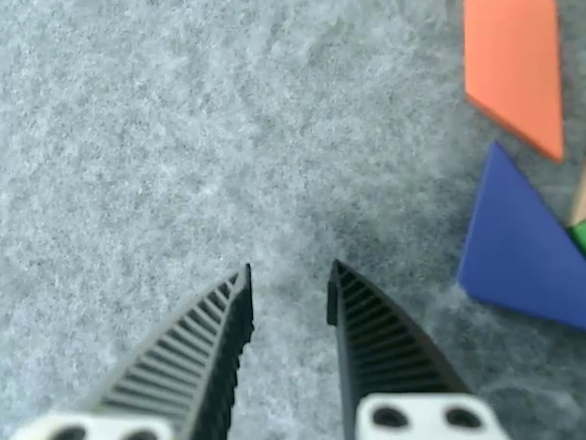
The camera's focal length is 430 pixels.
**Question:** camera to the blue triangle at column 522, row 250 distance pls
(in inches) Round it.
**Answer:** 5in

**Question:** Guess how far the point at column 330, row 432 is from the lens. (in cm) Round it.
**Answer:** 14cm

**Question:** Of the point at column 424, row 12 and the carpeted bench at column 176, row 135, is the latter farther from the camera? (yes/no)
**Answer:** yes

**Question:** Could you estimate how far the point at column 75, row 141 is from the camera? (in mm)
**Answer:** 199mm

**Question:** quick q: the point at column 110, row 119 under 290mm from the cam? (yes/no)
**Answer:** yes

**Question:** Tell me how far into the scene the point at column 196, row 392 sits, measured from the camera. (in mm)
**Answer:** 83mm

